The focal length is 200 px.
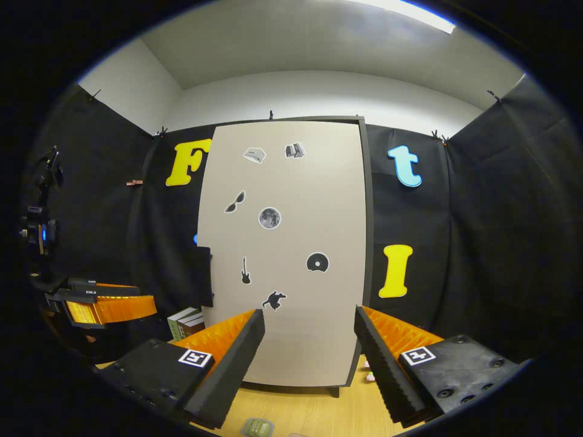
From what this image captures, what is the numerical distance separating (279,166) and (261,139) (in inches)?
3.41

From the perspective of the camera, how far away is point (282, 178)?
1.185ft

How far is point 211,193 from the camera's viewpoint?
367 mm

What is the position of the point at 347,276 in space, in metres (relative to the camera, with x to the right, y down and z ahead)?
(0.101, 0.120, 0.329)

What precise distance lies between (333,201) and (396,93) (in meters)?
1.47

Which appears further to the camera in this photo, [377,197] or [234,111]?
[234,111]

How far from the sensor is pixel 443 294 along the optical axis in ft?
2.45

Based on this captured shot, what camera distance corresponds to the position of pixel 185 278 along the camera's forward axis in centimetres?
82.3

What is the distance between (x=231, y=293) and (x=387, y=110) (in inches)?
56.12

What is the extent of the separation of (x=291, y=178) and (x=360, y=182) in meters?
0.14

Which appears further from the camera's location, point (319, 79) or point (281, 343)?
point (319, 79)

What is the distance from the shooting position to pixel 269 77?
1225mm

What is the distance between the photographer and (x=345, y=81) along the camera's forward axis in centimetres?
111.2

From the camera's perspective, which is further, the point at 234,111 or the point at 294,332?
the point at 234,111

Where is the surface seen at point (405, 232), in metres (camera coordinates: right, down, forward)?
(0.555, 0.074, 0.833)

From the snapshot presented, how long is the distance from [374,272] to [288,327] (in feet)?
2.12

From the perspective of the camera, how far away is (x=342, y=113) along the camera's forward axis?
1039 millimetres

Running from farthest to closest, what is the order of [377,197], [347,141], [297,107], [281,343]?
1. [297,107]
2. [377,197]
3. [347,141]
4. [281,343]

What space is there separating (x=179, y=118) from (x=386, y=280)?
1940 millimetres

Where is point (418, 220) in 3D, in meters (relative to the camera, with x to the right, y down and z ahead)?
(0.637, 0.009, 0.835)

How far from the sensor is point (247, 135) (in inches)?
15.15

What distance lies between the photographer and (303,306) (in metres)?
0.32

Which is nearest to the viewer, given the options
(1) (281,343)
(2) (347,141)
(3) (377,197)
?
(1) (281,343)
